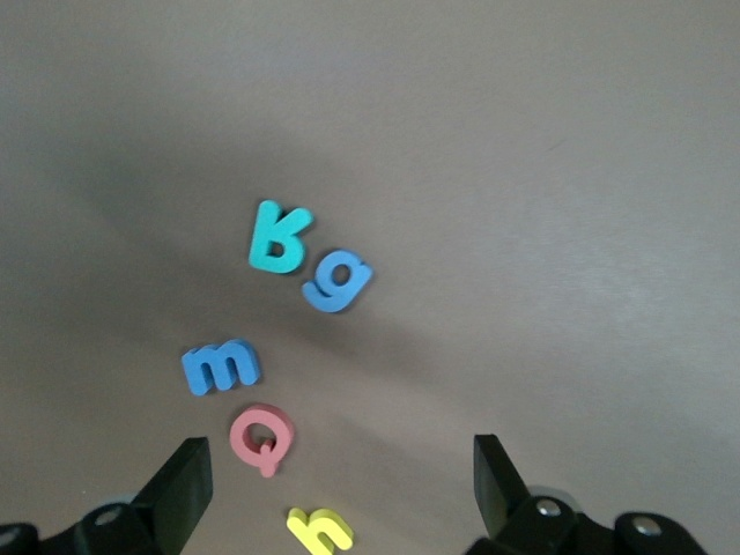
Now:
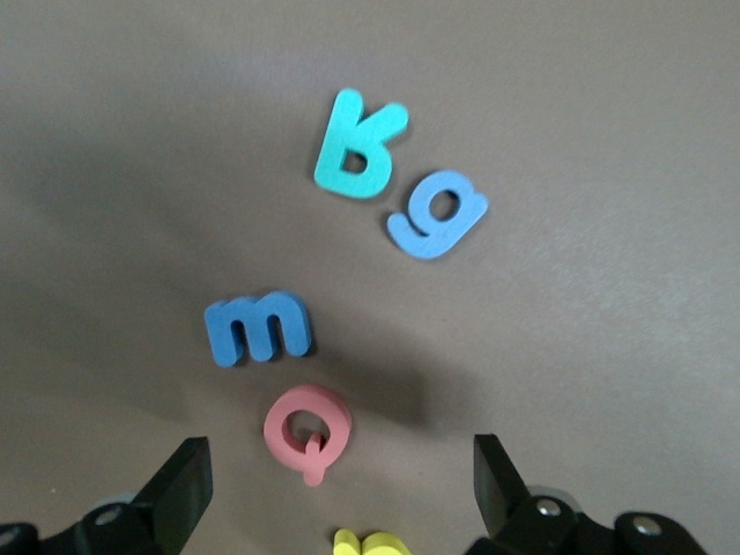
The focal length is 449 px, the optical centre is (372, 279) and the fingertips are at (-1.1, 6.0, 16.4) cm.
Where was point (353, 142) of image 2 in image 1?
[274, 236]
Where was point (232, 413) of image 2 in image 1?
[207, 428]
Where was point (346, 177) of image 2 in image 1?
[270, 259]
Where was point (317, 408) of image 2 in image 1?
[267, 421]
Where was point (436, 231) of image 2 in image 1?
[336, 293]
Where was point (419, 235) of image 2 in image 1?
[324, 296]
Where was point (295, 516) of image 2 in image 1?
[258, 500]
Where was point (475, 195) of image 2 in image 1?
[361, 267]
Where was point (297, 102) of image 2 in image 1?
[234, 208]
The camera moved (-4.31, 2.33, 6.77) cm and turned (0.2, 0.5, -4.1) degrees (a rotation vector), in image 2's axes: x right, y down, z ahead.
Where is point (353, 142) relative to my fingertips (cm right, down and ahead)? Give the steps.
In image 1: (274, 236)
Lens distortion: small
Without the rotation = (274, 236) rotated by (-0.2, -0.5, 4.1) degrees = (273, 230)
Shift in y = 230 - 142 = 88 px
Pixels from centre = 230 - 279 = -49 px
Depth = (focal length · move down - pixels from centre · move ahead) / shift = (449 · 2.33 - (-49) · 6.77) / 88 = (1046.17 - (-331.73)) / 88 = 1377.9 / 88 = 15.7 cm
Right of the camera = (x - centre x) · depth / focal length = (353 - 372) · 15.7 / 449 = -0.7 cm
Down from the camera = (y - centre y) · depth / focal length = (142 - 279) · 15.7 / 449 = -4.8 cm
From the fingertips = (right, down, depth) - fingertips = (-0.7, -4.8, 15.7) - (-1.1, 6.0, 16.4) = (0.4, -10.8, -0.7) cm
Is that point where the fingertips would close? no
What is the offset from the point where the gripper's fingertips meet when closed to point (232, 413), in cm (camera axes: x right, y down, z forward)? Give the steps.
In image 1: (207, 428)
Lens distortion: small
Without the rotation = (207, 428) rotated by (-0.2, -0.5, 4.1) degrees = (192, 418)
Shift in x = 192 - 232 = -40 px
Pixels from centre = 192 - 372 = -180 px
Depth = (focal length · move right - pixels from centre · move ahead) / shift = (449 · (-4.31) - (-180) · 6.77) / (-40) = (-1935.19 - (-1218.6)) / (-40) = -716.59 / (-40) = 17.9 cm
Right of the camera = (x - centre x) · depth / focal length = (232 - 372) · 17.9 / 449 = -5.6 cm
Down from the camera = (y - centre y) · depth / focal length = (413 - 279) · 17.9 / 449 = 5.3 cm
From the fingertips = (right, down, depth) - fingertips = (-5.6, 5.3, 17.9) - (-1.1, 6.0, 16.4) = (-4.5, -0.7, 1.5) cm
Is that point where the fingertips would close? no
